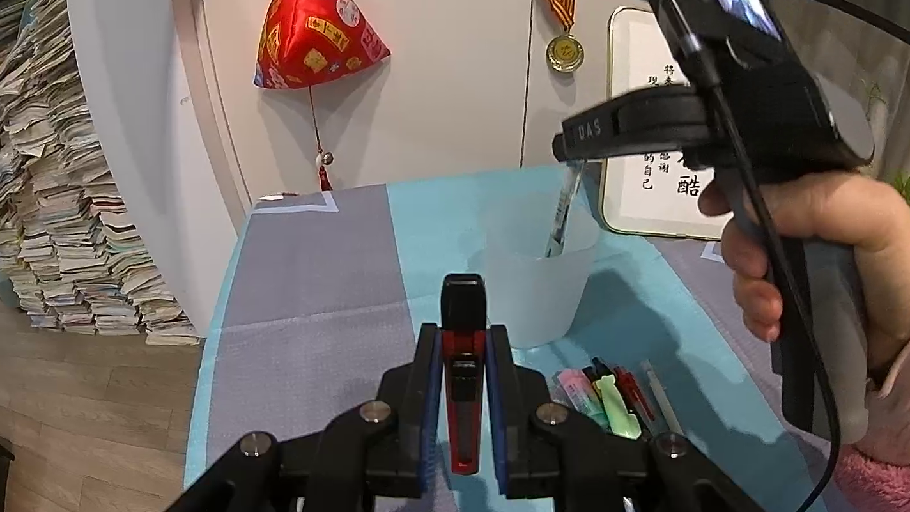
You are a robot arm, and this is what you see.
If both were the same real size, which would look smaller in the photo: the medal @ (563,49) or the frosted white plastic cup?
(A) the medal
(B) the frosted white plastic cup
(A) the medal
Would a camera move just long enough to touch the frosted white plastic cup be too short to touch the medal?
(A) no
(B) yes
(B) yes
